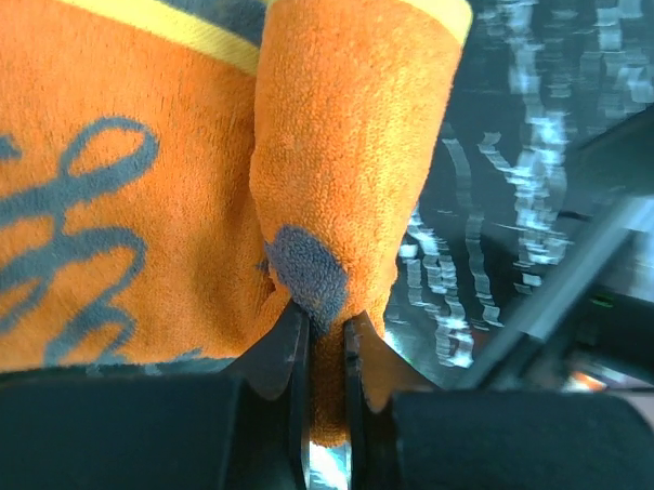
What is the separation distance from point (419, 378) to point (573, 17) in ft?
0.974

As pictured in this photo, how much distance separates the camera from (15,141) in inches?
4.42

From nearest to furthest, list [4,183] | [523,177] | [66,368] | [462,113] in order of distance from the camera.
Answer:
[4,183], [66,368], [462,113], [523,177]

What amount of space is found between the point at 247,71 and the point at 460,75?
0.127m

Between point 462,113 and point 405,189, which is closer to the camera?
point 405,189

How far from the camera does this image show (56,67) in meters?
0.115

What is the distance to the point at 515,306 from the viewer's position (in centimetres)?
30.0

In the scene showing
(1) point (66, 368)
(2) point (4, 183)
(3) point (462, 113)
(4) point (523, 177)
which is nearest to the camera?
(2) point (4, 183)

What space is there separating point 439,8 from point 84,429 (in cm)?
12.9

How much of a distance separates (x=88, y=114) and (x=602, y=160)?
0.198m

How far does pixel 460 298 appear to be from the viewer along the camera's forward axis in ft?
0.852

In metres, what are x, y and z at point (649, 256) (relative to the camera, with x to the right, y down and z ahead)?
(0.335, 0.012, 0.428)

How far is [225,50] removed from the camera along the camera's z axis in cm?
14.1

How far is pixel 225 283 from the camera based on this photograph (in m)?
0.154

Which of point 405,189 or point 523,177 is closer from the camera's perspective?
point 405,189

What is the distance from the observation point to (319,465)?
0.705 feet

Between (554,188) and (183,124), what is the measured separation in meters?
0.268

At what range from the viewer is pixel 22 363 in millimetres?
125

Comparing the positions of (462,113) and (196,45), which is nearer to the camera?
(196,45)

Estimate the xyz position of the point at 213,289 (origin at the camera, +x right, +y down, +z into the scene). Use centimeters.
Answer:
(-4.1, 1.6, 15.2)

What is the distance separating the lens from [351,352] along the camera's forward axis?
0.093 m

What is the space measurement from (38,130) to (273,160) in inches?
2.48

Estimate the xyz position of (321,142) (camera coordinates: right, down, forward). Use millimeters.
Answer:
(-2, -28, 116)
